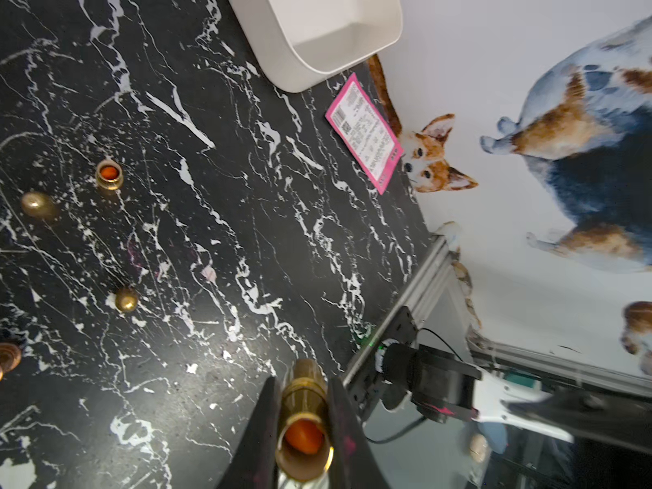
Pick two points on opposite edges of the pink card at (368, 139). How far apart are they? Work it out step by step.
True span ≈ 17.0 cm
Opposite edges: (338, 93), (392, 175)
Span in pixels = √((392 − 338)² + (175 − 93)²) = 98 px
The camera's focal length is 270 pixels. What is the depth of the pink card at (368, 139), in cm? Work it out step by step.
Distance from the camera = focal length × true span / span in pixels = 270 × 17.0 / 98 = 46.8 cm
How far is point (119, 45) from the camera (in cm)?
27.1
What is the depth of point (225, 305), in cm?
32.7
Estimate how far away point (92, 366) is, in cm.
25.2
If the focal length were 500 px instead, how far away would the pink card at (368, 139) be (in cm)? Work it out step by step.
Distance from the camera = focal length × true span / span in pixels = 500 × 17.0 / 98 = 86.7 cm
